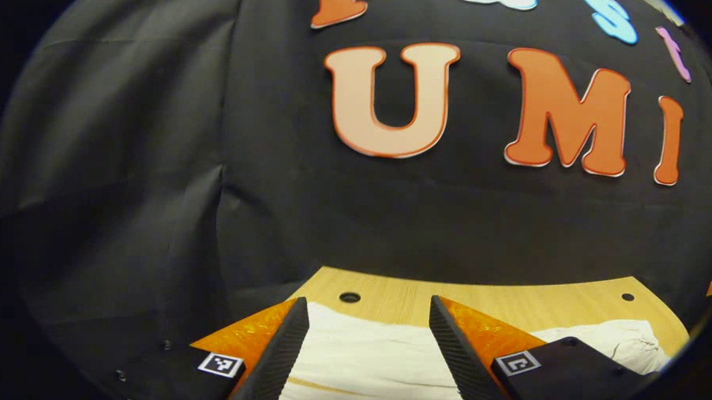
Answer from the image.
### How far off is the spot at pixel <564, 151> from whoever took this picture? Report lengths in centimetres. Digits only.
44.8

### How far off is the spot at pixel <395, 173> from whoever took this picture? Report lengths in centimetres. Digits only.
62.6

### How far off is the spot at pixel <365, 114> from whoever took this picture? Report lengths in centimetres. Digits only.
58.4

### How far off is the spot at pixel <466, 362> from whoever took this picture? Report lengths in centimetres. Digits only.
7.7

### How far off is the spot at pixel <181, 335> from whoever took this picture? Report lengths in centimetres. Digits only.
55.2

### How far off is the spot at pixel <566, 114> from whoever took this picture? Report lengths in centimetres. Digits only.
41.3

